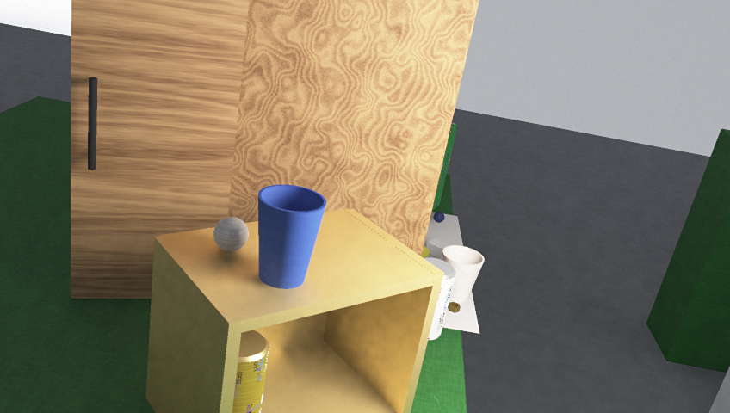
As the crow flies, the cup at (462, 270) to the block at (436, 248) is nineteen centimetres.
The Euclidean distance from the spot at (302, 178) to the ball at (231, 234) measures thirty-one centimetres.
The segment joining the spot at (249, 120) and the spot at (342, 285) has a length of thirty-six centimetres.
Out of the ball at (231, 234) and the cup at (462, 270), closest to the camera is the ball.
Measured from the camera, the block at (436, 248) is one hundred forty centimetres away.
